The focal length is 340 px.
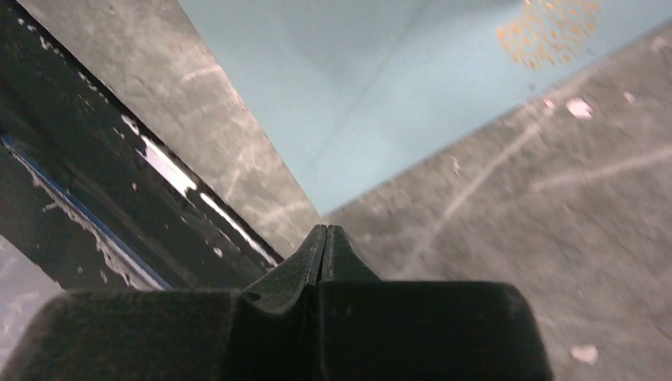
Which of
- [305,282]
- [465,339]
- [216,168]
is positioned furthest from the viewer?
[216,168]

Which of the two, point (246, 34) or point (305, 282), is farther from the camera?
point (246, 34)

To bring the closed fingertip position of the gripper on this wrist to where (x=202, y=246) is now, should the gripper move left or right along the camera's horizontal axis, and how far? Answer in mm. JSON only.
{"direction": "left", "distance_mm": 66}

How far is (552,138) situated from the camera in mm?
128

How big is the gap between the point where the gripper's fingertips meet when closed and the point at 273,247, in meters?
0.04

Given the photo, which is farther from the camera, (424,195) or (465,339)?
(424,195)

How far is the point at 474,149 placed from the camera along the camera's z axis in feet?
0.44

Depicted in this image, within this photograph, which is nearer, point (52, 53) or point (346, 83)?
point (346, 83)

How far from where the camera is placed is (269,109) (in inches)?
5.78

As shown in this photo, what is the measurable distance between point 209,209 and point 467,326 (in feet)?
0.52

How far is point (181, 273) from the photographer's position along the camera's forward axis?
0.18 meters

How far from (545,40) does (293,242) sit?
130mm

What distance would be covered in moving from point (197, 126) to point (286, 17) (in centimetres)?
6.3

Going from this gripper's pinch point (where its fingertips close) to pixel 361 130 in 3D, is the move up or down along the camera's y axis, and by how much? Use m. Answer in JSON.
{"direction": "up", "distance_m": 0.043}

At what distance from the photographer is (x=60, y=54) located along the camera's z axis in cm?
16.2

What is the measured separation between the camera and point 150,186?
17.1 cm

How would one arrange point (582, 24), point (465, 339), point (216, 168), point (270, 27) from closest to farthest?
point (465, 339) → point (582, 24) → point (270, 27) → point (216, 168)

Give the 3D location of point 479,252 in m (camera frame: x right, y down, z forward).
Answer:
(0.058, 0.027, 0.147)

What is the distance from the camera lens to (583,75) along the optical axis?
12.0 centimetres

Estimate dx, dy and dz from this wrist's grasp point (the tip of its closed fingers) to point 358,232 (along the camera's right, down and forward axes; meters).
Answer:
(0.013, 0.001, 0.007)

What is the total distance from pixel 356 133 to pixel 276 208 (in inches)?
2.04

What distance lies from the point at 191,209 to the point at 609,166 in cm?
18.1

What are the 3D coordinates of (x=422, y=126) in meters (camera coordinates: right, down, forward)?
(0.032, -0.025, 0.136)

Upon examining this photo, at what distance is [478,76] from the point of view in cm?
12.6

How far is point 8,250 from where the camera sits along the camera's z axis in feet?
0.67

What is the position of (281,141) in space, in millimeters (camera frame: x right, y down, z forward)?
(-26, -21, 150)
